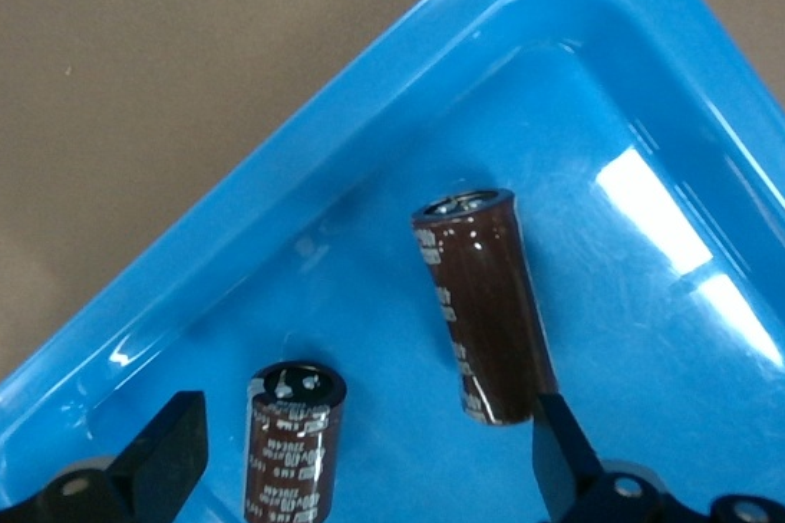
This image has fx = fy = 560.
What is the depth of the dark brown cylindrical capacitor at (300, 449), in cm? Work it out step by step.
Real span: about 2.6 cm
Opposite edges: (249, 447), (336, 451)
Span in the image = sqrt((336 - 249)^2 + (451 - 447)^2) = 87 px
Distance from the camera = focal length * real span / span in the image = 560 * 2.6 / 87 = 16.7 cm
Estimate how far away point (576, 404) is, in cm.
18.1
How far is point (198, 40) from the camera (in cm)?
17.0
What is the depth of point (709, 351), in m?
0.171
